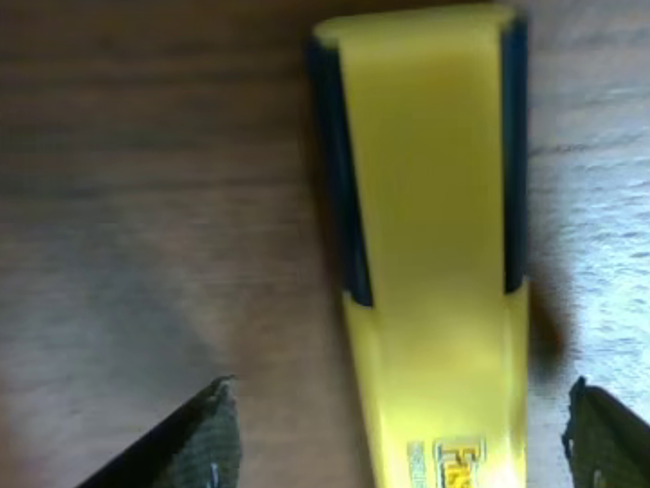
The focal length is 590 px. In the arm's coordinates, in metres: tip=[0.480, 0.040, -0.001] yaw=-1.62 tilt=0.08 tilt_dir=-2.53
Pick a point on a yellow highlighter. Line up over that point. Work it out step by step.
Yellow highlighter: at (418, 69)
Spot straight below the gripper: (405, 414)
Offset right in the picture ≈ 0.001 m
Offset up in the picture ≈ 0.059 m
Picture right, in the arm's axes = (cos(yaw), sin(yaw)) = (cos(-1.62), sin(-1.62)) = (-0.049, -0.999)
Picture up, in the arm's axes = (-sin(yaw), cos(yaw)) = (0.999, -0.049)
Move = offset right × picture right + offset up × picture up = 0.001 × (-0.049, -0.999) + 0.059 × (0.999, -0.049) = (0.059, -0.004) m
Target = tip + move = (0.480, 0.040) + (0.059, -0.004) = (0.539, 0.036) m
Distance to move = √(0.059² + (-0.004)²) = 0.059 m
Lined up to begin with (within 0.02 m)? 0.059 ≥ 0.02, so no
